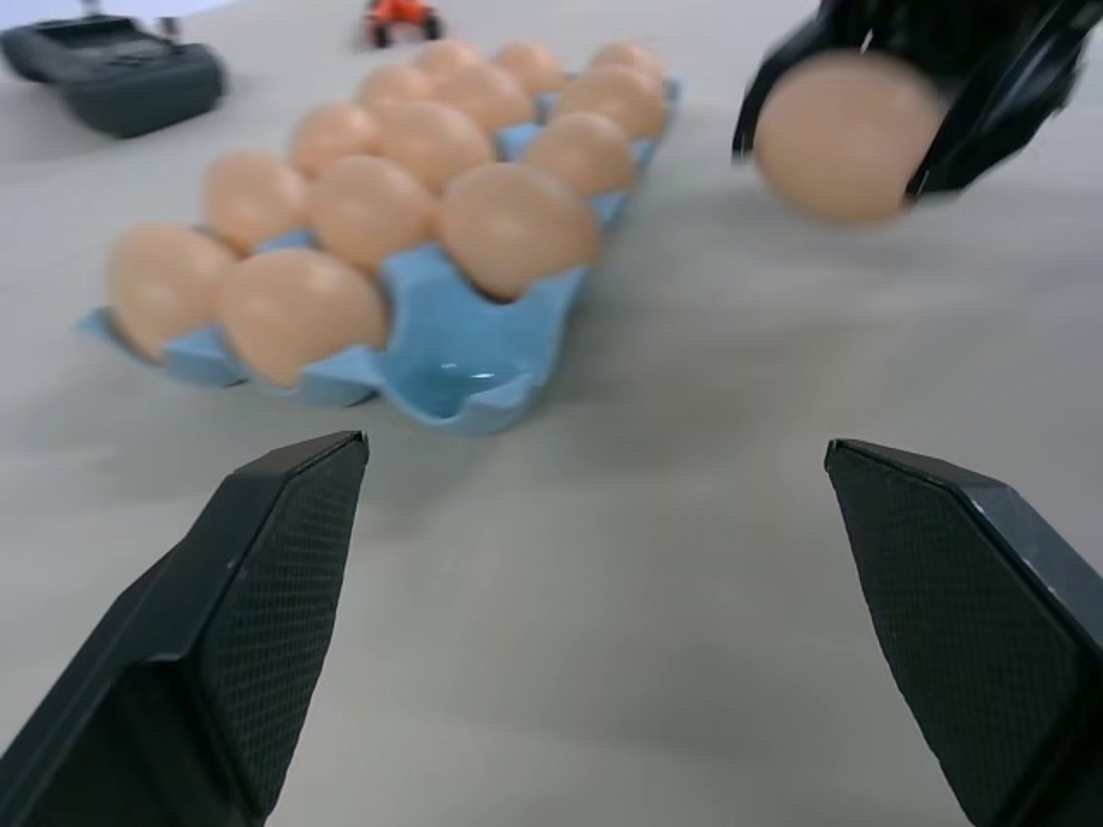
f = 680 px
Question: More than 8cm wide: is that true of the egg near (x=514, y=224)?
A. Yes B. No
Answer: B.

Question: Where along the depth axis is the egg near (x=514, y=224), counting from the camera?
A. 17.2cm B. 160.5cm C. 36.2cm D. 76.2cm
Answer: A.

